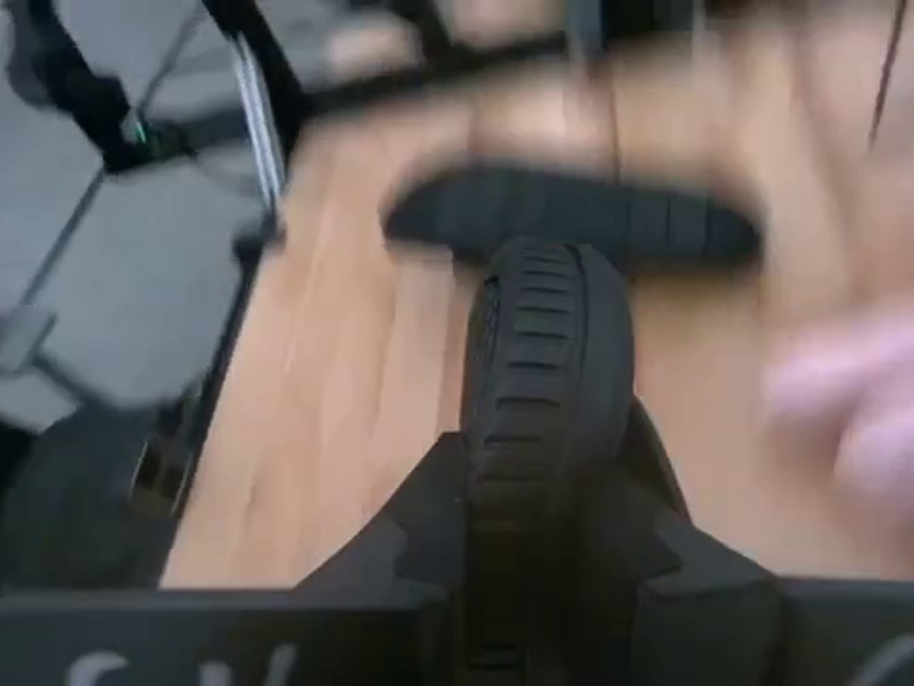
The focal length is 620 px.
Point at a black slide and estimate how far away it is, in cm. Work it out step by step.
Location: (654, 225)
Edges: (395, 206), (753, 225)
Size in pixels = √((753 − 395)² + (225 − 206)²) = 359 px
Real size ≈ 24.0 cm
Distance from the camera = focal length × real size / size in pixels = 620 × 24.0 / 359 = 41.4 cm
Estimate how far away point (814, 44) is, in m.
0.51
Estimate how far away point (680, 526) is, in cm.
7.1
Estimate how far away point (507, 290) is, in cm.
9.4
